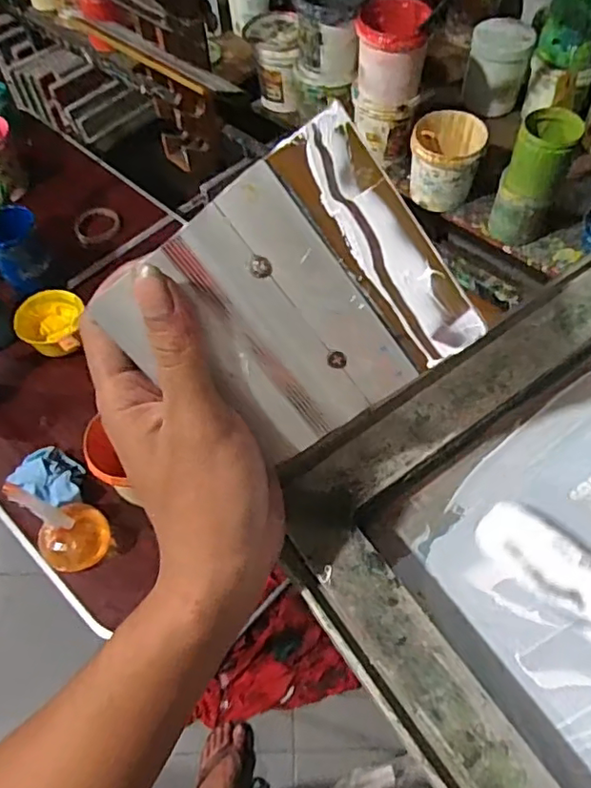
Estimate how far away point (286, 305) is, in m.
0.223
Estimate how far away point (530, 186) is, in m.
0.892
